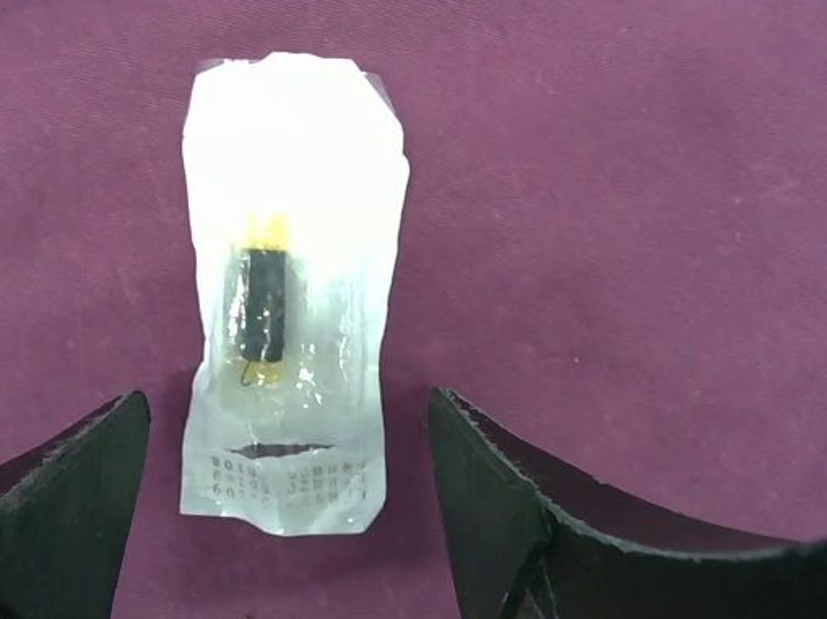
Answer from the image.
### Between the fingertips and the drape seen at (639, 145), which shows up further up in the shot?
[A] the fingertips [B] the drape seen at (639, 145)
B

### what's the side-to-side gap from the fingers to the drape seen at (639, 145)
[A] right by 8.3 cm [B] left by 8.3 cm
A

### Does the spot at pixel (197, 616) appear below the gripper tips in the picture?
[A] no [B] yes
B

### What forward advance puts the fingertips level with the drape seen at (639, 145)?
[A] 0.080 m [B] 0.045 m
B

